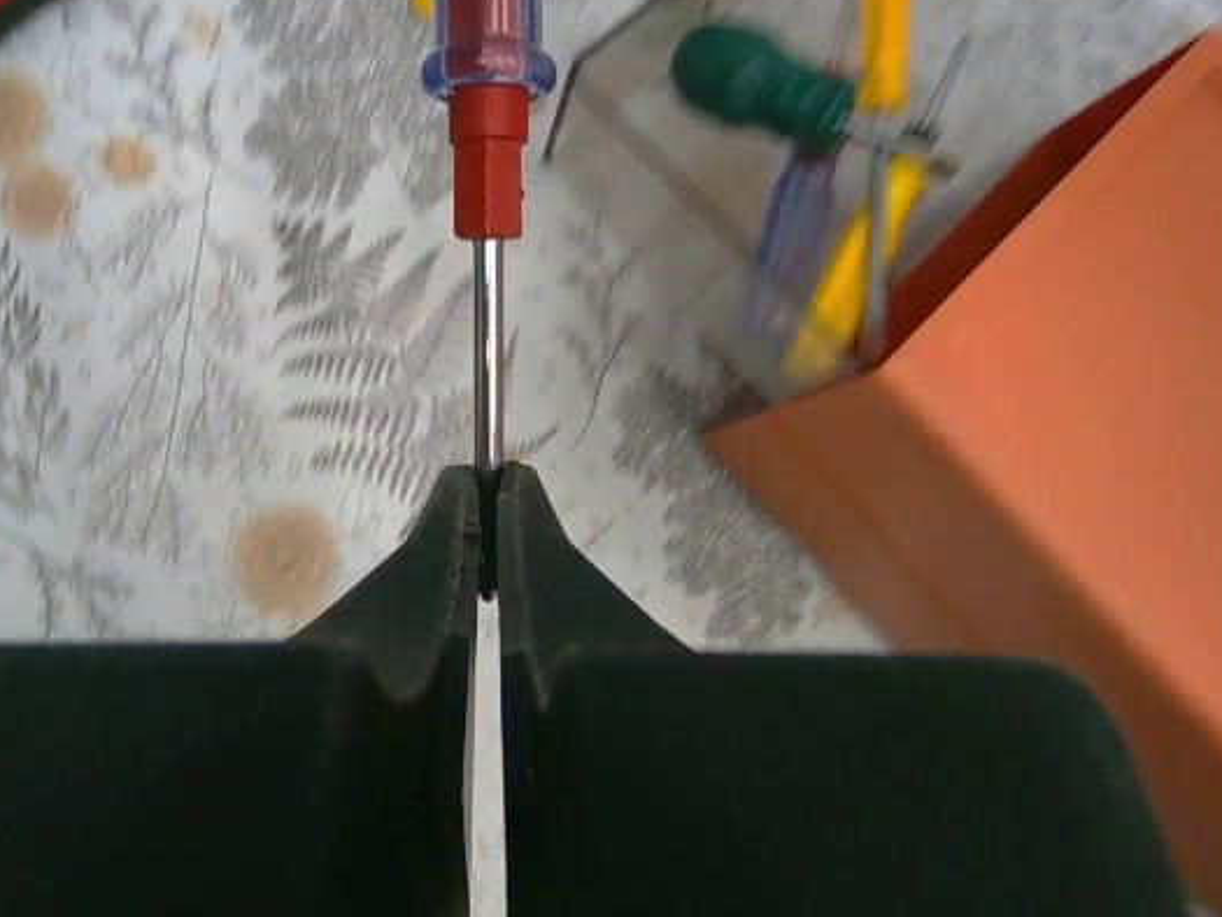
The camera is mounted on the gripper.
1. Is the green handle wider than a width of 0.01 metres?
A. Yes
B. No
A
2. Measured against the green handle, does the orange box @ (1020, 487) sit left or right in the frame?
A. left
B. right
B
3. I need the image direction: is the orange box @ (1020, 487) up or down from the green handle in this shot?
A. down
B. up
A
